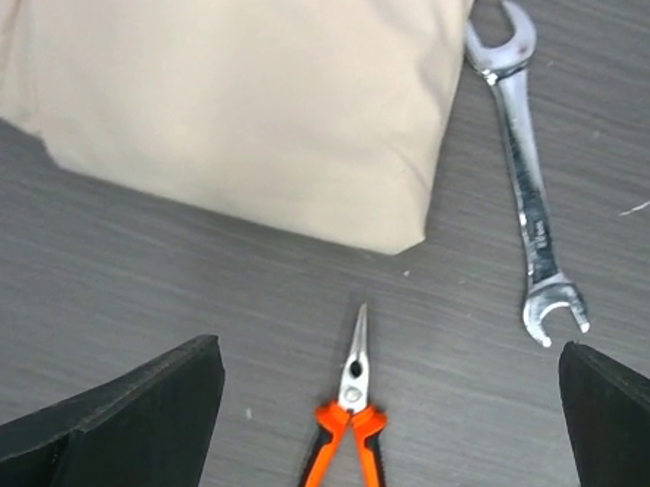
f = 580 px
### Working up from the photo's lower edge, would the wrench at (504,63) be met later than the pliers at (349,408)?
Yes

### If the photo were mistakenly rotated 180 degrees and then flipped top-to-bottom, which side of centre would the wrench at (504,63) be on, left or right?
Left

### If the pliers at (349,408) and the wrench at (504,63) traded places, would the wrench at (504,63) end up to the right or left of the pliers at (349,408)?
Left

